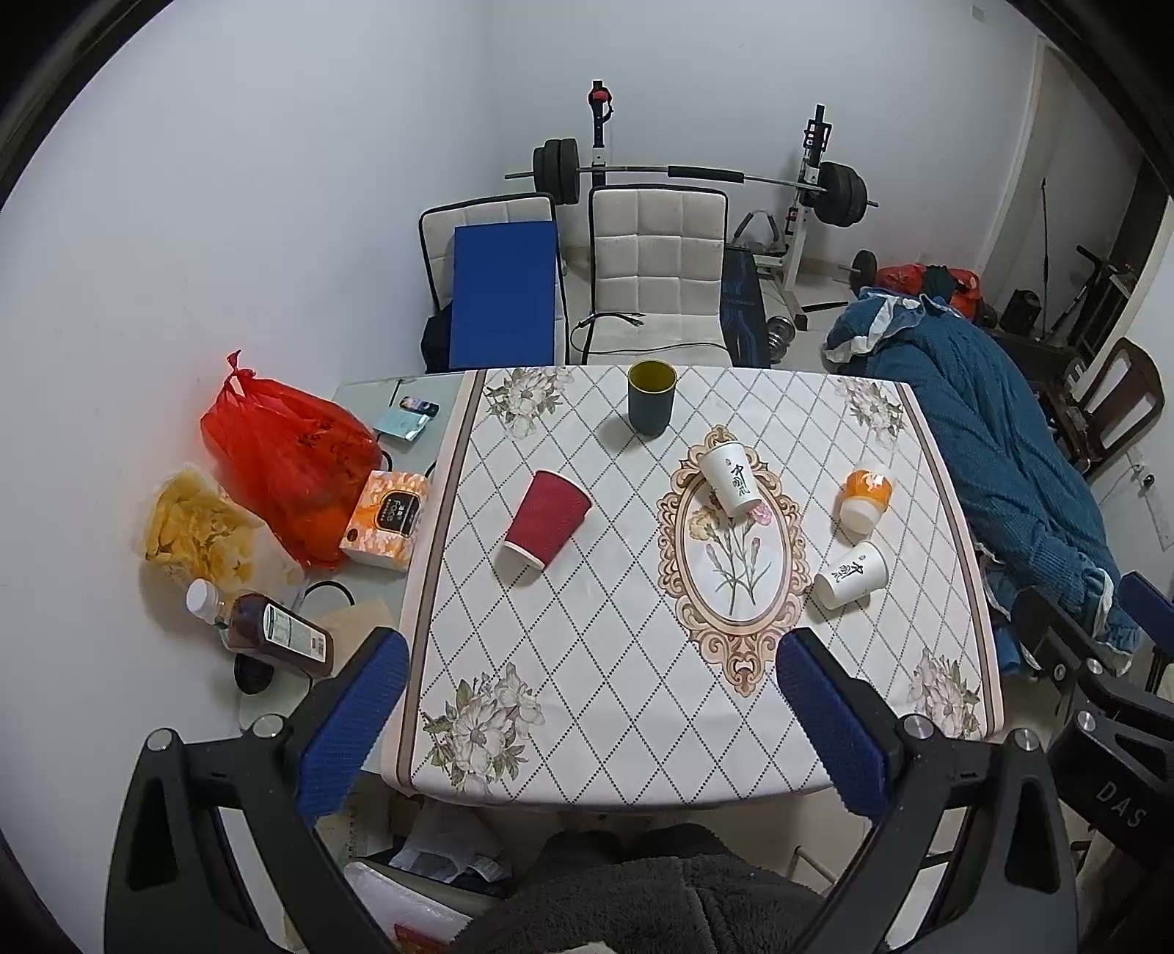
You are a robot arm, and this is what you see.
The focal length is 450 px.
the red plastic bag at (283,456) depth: 517 mm
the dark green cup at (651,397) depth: 617 mm
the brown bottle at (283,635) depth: 428 mm
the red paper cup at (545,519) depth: 564 mm
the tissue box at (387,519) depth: 583 mm
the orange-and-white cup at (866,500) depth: 548 mm
